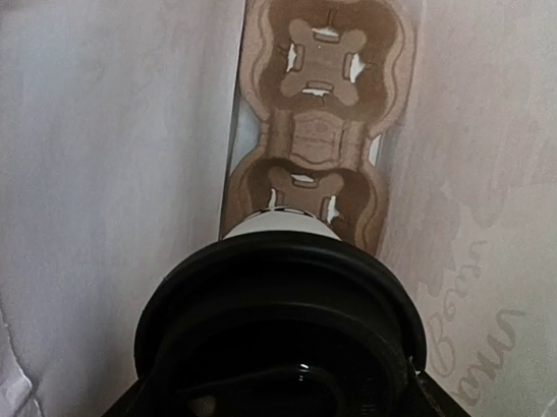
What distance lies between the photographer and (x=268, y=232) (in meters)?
0.09

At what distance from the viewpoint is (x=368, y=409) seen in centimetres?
7.0

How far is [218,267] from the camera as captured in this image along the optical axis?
8.7cm

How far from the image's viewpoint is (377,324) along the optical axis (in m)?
0.08

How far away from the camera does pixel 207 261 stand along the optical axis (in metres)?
0.09

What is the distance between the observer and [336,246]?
0.292 ft

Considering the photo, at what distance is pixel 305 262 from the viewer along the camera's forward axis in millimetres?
87

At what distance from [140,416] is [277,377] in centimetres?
3.5

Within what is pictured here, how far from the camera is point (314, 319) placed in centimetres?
7.5

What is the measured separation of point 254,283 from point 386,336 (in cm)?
3.4

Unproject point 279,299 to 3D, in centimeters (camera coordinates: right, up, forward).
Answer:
(0.0, -2.0, 7.6)

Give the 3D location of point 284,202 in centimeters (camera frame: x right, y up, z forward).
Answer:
(0.5, 0.4, 26.3)

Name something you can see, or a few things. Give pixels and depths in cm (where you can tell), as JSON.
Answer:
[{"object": "held cup", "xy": [281, 315], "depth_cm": 7.5}, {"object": "cardboard carrier", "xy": [312, 121]}]

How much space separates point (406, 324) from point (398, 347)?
0.50 inches
